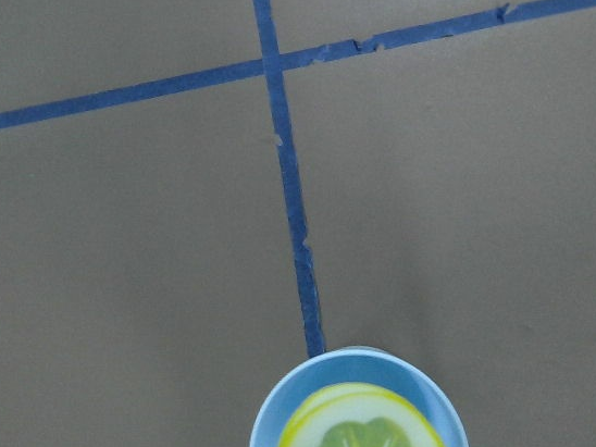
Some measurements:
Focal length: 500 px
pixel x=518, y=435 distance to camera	9.7 inches.
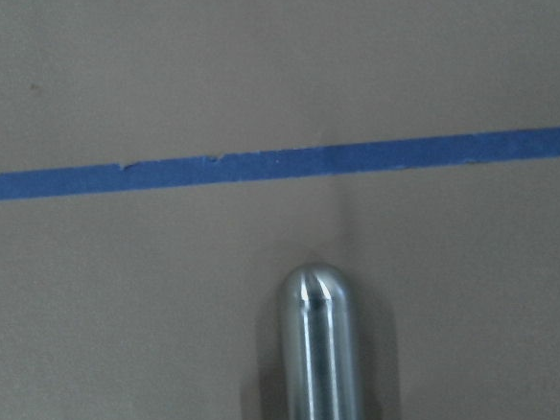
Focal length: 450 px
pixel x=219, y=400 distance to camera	6.2 inches.
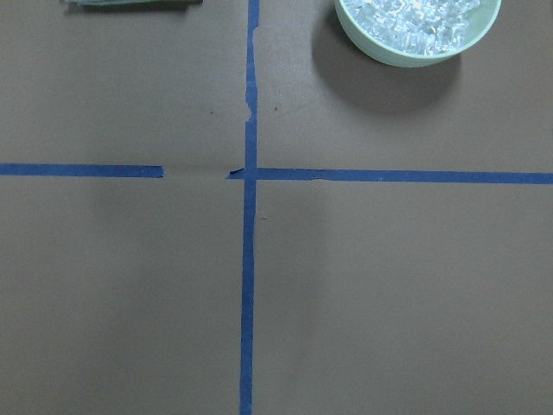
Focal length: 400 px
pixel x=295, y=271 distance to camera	12.9 inches.
